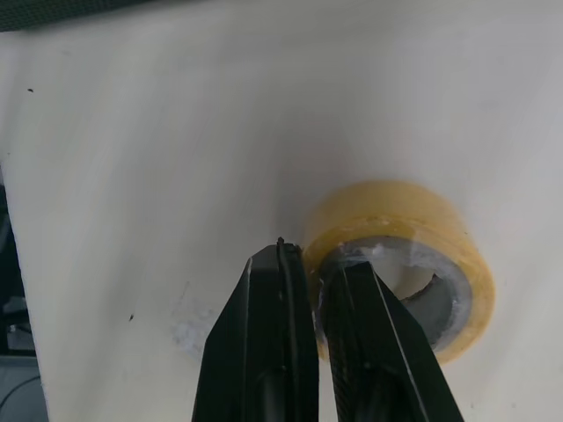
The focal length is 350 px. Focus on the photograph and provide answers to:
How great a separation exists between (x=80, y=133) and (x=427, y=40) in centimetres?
10.7

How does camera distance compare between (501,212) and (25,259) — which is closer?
(501,212)

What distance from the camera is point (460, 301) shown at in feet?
0.273

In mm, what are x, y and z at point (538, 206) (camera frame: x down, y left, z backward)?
(-2, -67, -89)

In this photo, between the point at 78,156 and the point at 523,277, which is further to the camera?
the point at 78,156

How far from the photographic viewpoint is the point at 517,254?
0.295 feet

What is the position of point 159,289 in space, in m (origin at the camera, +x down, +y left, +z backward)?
(0.025, 0.040, -0.114)

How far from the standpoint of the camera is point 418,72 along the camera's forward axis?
91 millimetres

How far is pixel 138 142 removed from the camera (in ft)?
0.354

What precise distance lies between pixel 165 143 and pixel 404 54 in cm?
7.3

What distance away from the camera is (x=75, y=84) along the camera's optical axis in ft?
0.358

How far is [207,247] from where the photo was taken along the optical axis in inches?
4.25

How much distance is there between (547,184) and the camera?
0.291 feet

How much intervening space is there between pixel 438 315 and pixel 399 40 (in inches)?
2.85

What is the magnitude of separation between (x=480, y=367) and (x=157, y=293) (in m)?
0.099

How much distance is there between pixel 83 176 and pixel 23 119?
0.029m

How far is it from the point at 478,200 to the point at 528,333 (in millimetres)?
38

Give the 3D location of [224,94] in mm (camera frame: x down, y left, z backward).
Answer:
(-35, 17, -101)

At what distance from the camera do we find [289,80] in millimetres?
97

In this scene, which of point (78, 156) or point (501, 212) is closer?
point (501, 212)

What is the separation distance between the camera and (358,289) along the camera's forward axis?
0.072 metres
